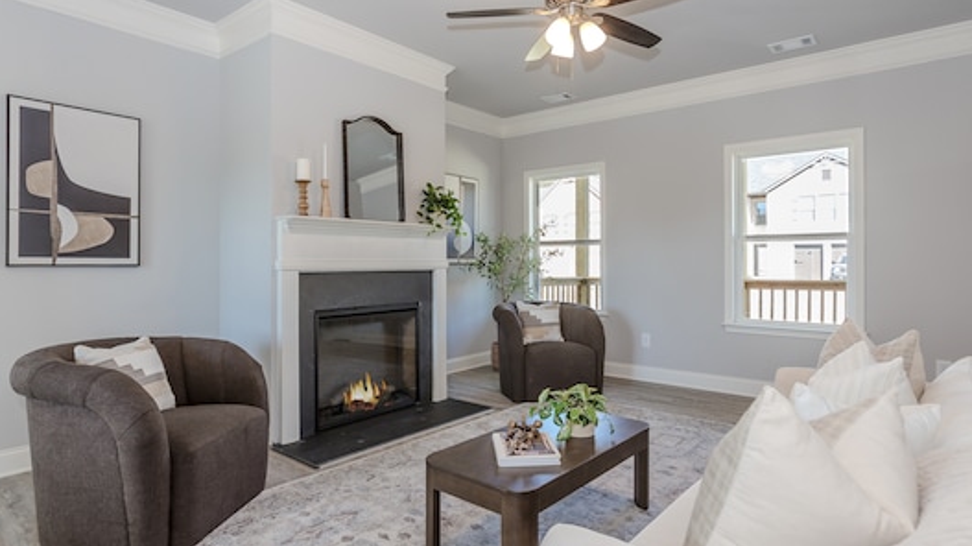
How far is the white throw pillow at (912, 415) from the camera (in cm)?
143.3
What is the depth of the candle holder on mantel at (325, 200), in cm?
373.8
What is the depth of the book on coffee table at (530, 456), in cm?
218.9
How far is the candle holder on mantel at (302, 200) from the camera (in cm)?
361.5
